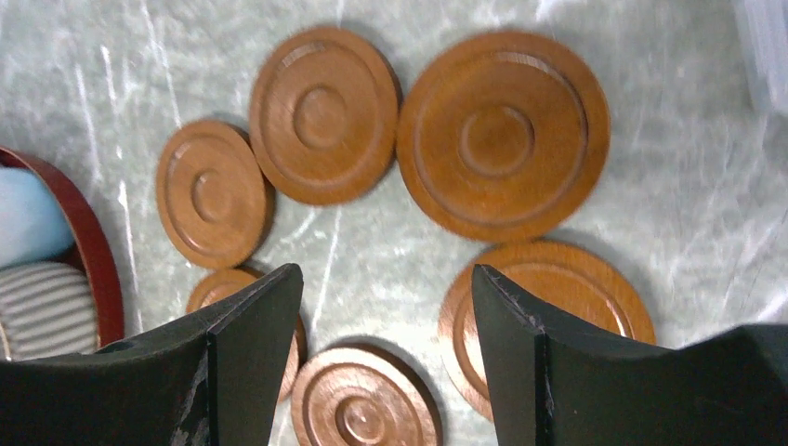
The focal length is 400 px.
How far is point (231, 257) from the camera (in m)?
0.291
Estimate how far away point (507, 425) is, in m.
0.101
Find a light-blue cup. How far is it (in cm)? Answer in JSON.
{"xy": [36, 237], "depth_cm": 33.4}
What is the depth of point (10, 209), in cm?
32.0
